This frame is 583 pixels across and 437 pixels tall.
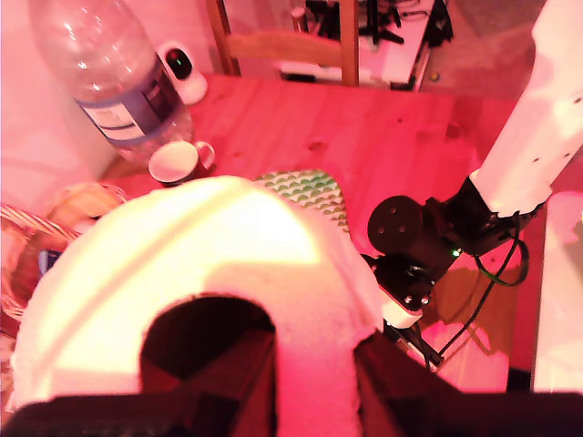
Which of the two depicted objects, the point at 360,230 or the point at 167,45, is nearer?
the point at 360,230

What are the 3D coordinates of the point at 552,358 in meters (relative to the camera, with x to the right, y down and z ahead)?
(0.301, 0.159, 0.488)

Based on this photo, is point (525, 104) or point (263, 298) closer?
point (263, 298)

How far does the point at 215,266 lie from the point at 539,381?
514 mm

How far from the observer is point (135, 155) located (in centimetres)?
75.0

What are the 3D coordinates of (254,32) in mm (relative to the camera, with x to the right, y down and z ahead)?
(-96, -425, 920)

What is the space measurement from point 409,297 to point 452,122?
0.42 m

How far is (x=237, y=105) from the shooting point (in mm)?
833

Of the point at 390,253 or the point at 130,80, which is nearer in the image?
the point at 390,253

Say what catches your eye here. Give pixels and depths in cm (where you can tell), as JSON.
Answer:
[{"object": "roll", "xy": [209, 256], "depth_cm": 9.8}, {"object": "cup", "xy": [178, 163], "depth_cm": 68.2}, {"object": "water bottle", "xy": [118, 73]}]

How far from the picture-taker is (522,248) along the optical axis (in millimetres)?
497

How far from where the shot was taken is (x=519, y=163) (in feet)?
1.16

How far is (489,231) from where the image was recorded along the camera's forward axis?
1.342ft

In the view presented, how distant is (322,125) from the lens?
29.92 inches

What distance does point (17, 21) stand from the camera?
574mm

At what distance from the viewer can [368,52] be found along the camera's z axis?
1501 mm

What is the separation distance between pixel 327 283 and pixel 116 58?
2.086ft

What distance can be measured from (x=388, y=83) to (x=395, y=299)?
1182mm
